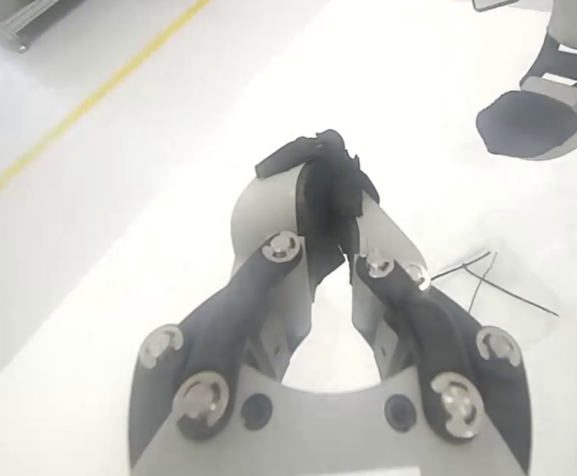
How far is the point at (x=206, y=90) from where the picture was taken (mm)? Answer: 1696 mm
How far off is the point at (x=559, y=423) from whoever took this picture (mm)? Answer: 296 mm
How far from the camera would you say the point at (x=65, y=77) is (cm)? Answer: 216.2 cm
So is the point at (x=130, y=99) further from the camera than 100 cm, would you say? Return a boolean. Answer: true
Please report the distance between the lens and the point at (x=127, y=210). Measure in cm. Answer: 159.2 cm
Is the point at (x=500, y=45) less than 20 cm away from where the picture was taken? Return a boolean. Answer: false
